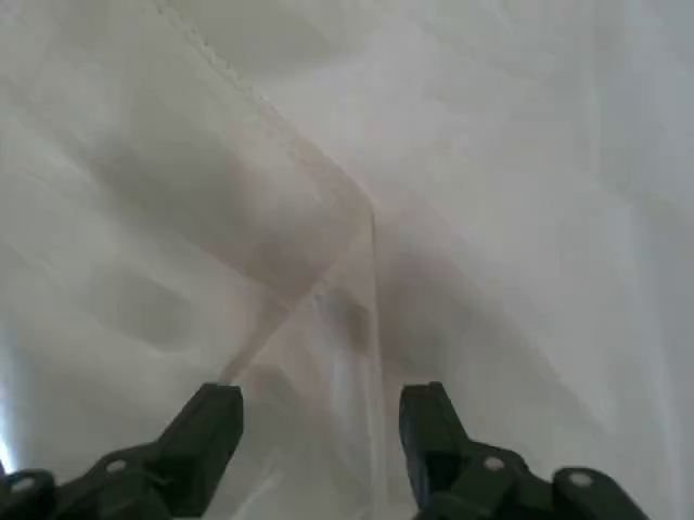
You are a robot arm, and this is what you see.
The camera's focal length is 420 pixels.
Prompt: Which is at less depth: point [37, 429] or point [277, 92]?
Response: Point [277, 92].

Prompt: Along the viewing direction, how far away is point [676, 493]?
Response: 8.5 inches.

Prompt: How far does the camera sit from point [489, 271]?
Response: 7.9 inches.

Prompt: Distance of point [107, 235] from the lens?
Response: 8.1 inches.

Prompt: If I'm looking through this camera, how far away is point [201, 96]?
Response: 7.6 inches.

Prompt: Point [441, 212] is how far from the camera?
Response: 7.8 inches.

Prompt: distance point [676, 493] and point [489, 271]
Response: 6.1 inches.

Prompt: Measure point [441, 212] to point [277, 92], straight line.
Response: 3.7 inches.

